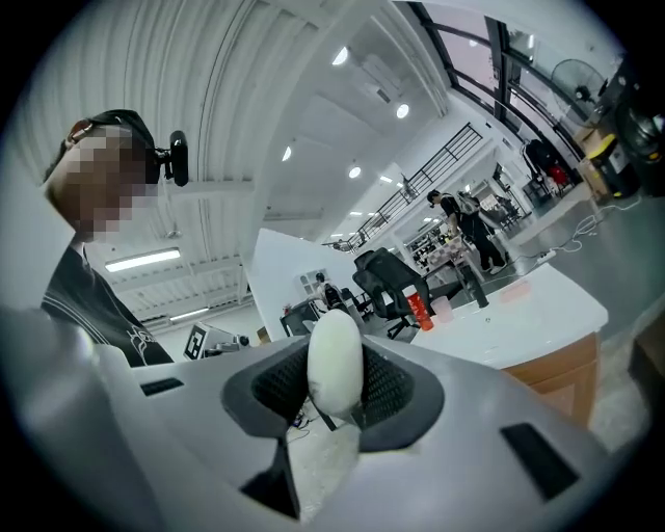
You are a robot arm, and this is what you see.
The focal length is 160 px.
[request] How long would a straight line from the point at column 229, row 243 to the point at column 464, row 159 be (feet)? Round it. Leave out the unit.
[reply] 24
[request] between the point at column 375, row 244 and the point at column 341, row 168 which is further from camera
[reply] point at column 375, row 244
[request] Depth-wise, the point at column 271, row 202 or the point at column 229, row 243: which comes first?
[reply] point at column 229, row 243
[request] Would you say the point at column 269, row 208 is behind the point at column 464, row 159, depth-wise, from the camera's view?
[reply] Yes
